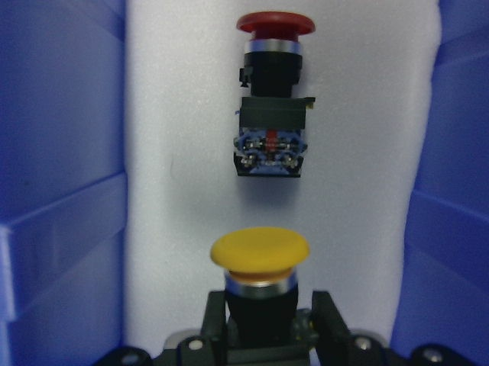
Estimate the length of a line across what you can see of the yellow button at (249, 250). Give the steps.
Actual size ≈ 4.1 cm
Edges: (211, 250), (309, 250)
Apparent size = 309 - 211 = 98 px
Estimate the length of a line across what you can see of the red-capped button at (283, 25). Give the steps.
Actual size ≈ 3.6 cm
Edges: (237, 23), (315, 28)
Apparent size = sqrt((315 - 237)^2 + (28 - 23)^2) = 78 px
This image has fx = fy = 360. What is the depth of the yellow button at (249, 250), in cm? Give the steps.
Distance from the camera = focal length * actual size / apparent size = 360 * 4.1 / 98 = 15.1 cm
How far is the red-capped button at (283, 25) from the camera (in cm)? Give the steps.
Distance from the camera = focal length * actual size / apparent size = 360 * 3.6 / 78 = 16.6 cm
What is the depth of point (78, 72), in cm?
16.1
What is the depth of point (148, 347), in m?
0.236
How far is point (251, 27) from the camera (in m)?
0.165
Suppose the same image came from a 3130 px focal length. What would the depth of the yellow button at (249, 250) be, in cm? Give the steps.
Distance from the camera = focal length * actual size / apparent size = 3130 * 4.1 / 98 = 130.9 cm
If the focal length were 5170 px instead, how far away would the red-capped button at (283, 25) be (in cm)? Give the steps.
Distance from the camera = focal length * actual size / apparent size = 5170 * 3.6 / 78 = 238.6 cm
